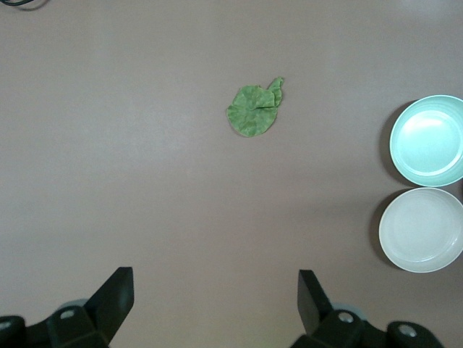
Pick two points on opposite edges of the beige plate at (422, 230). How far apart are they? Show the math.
Real span ≈ 19.6 cm
Edges: (420, 188), (420, 272)
Span in pixels = 272 - 188 = 84 px
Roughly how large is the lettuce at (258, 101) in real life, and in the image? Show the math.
Real span ≈ 13.5 cm
Edges: (238, 133), (271, 83)
Span in pixels = √((271 - 238)² + (133 - 83)²) = 60 px
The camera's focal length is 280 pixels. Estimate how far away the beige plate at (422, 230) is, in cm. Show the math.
Distance = focal length × real span / span in pixels = 280 × 19.6 / 84 = 65.3 cm
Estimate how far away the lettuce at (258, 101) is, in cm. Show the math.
Distance = focal length × real span / span in pixels = 280 × 13.5 / 60 = 63.0 cm
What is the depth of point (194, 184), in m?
0.666
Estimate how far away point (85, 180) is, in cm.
67.7
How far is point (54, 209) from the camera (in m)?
0.688
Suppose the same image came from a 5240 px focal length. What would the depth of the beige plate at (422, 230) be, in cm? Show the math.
Distance = focal length × real span / span in pixels = 5240 × 19.6 / 84 = 1222.7 cm
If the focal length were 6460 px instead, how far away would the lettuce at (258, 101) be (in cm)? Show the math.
Distance = focal length × real span / span in pixels = 6460 × 13.5 / 60 = 1453.5 cm
